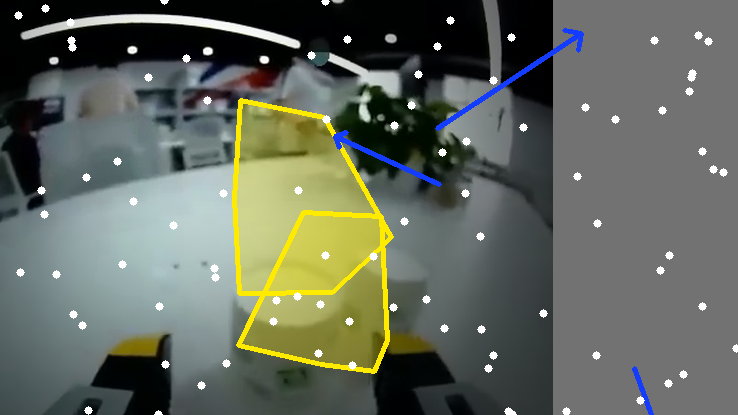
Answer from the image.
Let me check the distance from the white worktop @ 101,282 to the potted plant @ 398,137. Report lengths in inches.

Between the white worktop @ 101,282 and the potted plant @ 398,137, the distance is 24.2 inches.

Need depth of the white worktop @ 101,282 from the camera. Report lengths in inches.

From the lens, the white worktop @ 101,282 is about 8.8 inches away.

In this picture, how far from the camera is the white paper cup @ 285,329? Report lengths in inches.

The white paper cup @ 285,329 appears at a camera distance of 3.6 inches.

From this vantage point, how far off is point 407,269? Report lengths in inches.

Measured from the camera, point 407,269 is 5.1 inches away.

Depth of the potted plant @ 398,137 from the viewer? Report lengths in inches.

Measured from the camera, the potted plant @ 398,137 is 20.0 inches away.

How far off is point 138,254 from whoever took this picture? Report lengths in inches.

The distance between the camera and point 138,254 comes out to 11.5 inches.

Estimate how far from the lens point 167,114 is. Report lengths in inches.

The camera depth at point 167,114 is 170.2 inches.

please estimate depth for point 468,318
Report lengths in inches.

Point 468,318 appears at a camera distance of 7.1 inches.

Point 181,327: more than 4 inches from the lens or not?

Yes

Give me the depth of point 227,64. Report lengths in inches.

From the lens, point 227,64 is about 194.8 inches away.

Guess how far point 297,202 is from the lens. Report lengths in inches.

The camera depth at point 297,202 is 20.4 inches.

